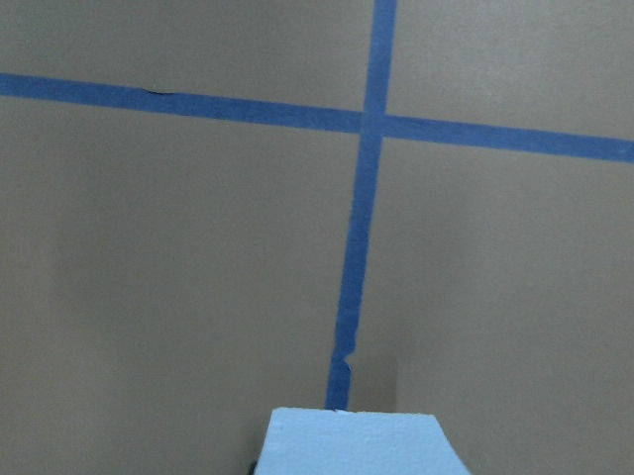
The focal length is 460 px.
viewer distance to the point at (160, 180) (centimeters)	20.1
the point at (89, 285) z-depth (centimeters)	20.0
the point at (341, 244) camera distance (centimeters)	19.8
